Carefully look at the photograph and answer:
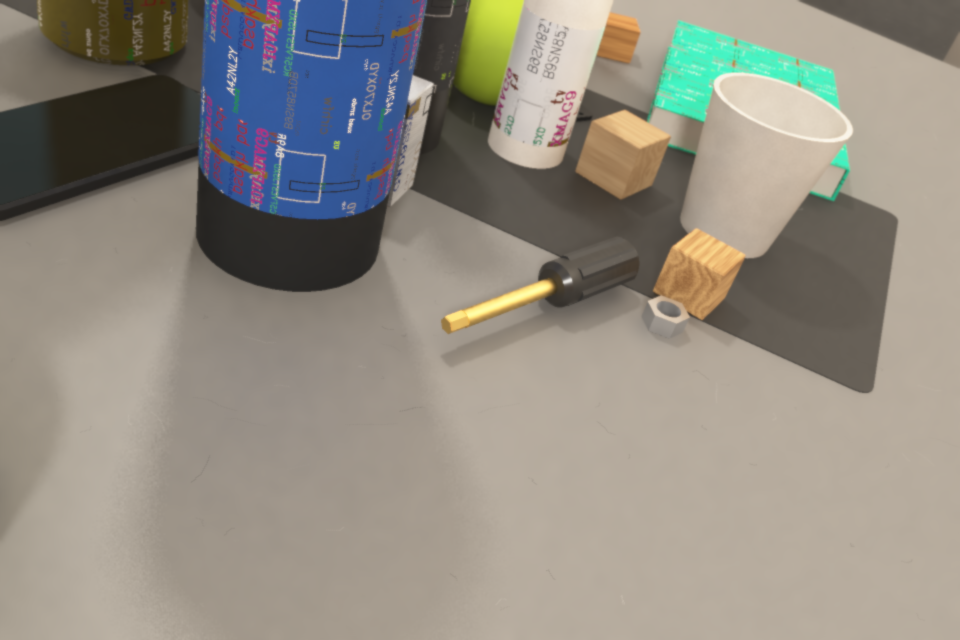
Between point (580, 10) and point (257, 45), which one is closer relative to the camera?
point (257, 45)

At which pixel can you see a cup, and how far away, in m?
(758,159), 0.481 m

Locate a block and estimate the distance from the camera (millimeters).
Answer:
[699, 272], 456 millimeters

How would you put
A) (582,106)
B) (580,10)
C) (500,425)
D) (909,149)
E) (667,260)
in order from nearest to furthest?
1. (500,425)
2. (667,260)
3. (580,10)
4. (582,106)
5. (909,149)

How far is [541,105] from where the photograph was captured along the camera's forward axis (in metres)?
0.530

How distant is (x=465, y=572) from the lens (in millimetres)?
313

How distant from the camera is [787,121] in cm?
53.4

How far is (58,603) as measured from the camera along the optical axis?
271mm

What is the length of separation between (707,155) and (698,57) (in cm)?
23.9

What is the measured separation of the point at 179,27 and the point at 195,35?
46 millimetres

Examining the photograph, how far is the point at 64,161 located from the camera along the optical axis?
0.435 m

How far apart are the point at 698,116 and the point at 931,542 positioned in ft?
1.097

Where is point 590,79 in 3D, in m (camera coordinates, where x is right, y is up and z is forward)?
(0.085, 0.184, 0.692)

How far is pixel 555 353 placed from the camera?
1.376 ft

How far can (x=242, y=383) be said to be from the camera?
0.359 metres

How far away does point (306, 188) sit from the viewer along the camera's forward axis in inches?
14.87

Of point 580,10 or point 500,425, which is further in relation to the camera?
point 580,10

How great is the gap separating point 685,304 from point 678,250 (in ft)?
0.097

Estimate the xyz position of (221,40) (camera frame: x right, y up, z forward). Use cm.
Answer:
(-10.1, 10.9, 35.1)
